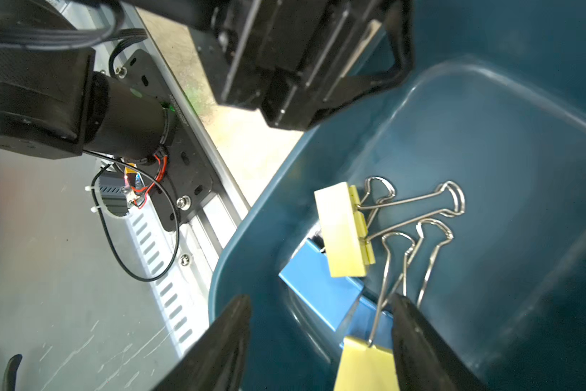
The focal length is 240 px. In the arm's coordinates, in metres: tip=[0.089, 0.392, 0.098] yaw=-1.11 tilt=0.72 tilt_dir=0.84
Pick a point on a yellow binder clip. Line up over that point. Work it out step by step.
Yellow binder clip: at (343, 237)
Spot straight below the gripper: (354, 277)
Offset right in the picture ~ -0.002 m
Offset up in the picture ~ 0.025 m
Picture right, in the arm's axes = (cos(yaw), sin(yaw)) = (cos(-1.11), sin(-1.11)) = (0.445, -0.896)
Picture up, in the arm's axes = (-sin(yaw), cos(yaw)) = (0.896, 0.445)
Move = offset right * picture right + offset up * picture up = -0.002 * (0.445, -0.896) + 0.025 * (0.896, 0.445) = (0.022, 0.013) m
Target = tip + move = (0.089, 0.392) + (0.022, 0.013) = (0.111, 0.405) m
Distance to move = sqrt(0.022**2 + 0.013**2) = 0.026 m
Already lined up (within 0.02 m)? 0.026 >= 0.02, so no
